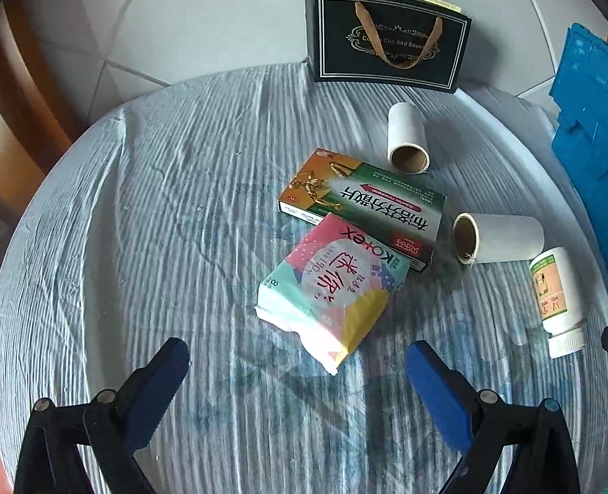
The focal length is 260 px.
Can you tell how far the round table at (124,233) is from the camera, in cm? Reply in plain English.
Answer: That's 24.9 cm.
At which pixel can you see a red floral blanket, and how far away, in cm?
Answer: I can't see the red floral blanket here.
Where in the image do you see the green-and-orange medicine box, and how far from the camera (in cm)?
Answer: (364,205), 22.8 cm
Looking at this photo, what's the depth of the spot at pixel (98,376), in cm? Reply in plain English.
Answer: About 16.3 cm from the camera.
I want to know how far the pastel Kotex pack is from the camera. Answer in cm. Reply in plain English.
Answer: Roughly 16.1 cm from the viewpoint.
